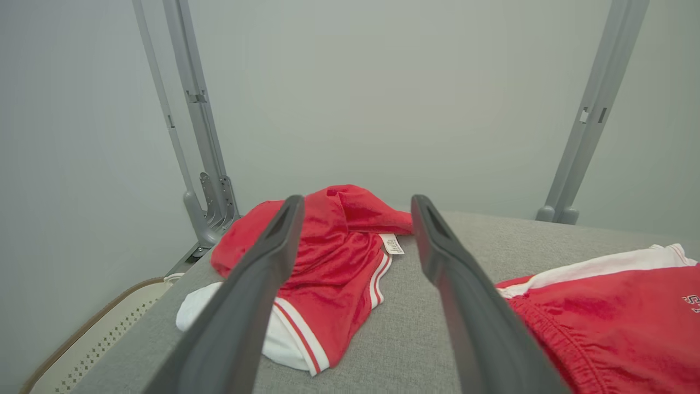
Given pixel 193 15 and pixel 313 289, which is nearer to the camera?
pixel 313 289

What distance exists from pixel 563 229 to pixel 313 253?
15.61 inches

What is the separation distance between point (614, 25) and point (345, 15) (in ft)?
1.855

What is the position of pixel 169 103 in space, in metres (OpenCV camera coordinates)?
(-0.471, -0.222, 0.688)

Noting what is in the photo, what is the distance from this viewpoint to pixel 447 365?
0.732 feet

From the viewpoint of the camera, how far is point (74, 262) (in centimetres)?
47.8

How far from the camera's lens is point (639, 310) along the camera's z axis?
0.699 ft

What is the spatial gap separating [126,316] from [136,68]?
21.46 inches

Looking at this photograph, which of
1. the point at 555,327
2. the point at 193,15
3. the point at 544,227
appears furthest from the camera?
the point at 193,15

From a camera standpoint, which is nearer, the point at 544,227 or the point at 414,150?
the point at 544,227

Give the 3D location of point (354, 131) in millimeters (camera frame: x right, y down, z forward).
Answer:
(14, -157, 733)

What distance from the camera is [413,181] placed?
2.495 feet

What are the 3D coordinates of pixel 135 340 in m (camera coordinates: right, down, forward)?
(-0.221, 0.157, 0.266)

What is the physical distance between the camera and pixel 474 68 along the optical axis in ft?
1.989

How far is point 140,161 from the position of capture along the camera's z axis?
610 mm

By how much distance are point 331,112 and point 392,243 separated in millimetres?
486

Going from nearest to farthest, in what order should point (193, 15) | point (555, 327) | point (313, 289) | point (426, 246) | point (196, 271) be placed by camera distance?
point (426, 246) < point (555, 327) < point (313, 289) < point (196, 271) < point (193, 15)

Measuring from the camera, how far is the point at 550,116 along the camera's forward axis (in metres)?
0.613

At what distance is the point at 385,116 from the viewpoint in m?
0.698

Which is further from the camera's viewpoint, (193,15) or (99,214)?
(193,15)

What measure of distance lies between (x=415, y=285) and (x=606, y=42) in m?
0.661

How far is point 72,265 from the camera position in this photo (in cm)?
47.3

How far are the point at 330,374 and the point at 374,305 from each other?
0.074 metres
